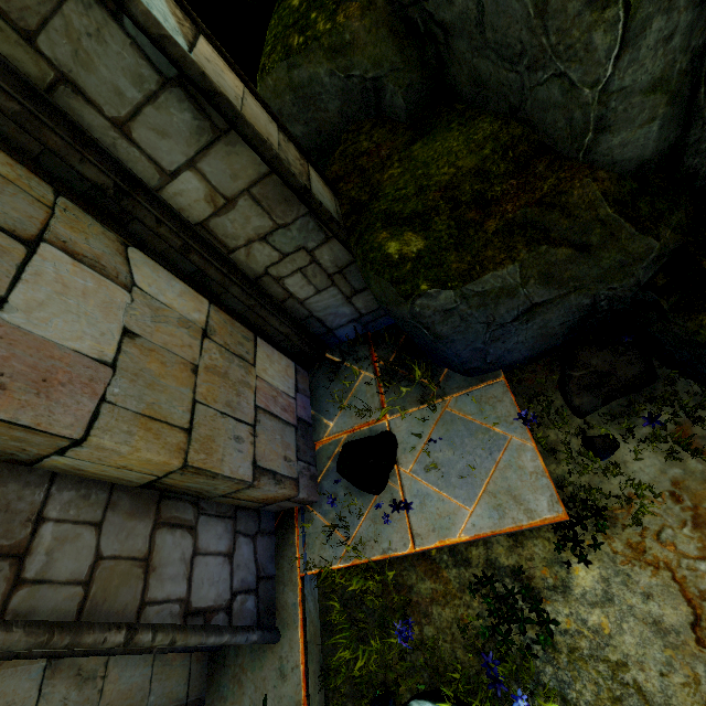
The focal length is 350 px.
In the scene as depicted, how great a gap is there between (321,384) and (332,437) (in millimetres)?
660

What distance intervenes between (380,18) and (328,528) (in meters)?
4.51

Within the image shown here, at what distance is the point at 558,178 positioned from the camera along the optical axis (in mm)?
2328

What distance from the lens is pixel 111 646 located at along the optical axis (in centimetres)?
196

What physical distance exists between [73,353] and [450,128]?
3132mm

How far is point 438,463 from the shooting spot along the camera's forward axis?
3.04 m

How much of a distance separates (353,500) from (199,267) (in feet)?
8.04

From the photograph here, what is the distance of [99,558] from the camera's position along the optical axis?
2.09 meters

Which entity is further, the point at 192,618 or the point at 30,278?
the point at 192,618

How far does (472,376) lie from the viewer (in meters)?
3.29

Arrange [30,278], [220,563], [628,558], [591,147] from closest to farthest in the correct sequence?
1. [30,278]
2. [591,147]
3. [628,558]
4. [220,563]

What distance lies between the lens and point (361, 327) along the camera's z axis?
4047mm

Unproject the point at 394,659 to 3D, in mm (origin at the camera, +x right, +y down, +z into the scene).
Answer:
(315, 2334, 2691)

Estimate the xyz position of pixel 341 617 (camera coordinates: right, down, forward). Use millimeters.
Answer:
(-96, 2191, 2928)

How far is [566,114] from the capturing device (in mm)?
2154

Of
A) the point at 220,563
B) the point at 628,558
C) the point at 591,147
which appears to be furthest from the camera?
the point at 220,563

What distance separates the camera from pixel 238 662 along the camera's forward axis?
303 centimetres

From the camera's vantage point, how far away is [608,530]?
8.01 feet

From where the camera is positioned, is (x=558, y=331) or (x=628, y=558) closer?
(x=628, y=558)

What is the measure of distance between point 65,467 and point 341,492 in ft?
7.08

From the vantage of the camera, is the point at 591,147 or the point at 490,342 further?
the point at 490,342

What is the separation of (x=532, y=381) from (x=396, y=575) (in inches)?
80.1

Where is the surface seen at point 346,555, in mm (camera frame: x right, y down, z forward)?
(-53, 1765, 3078)
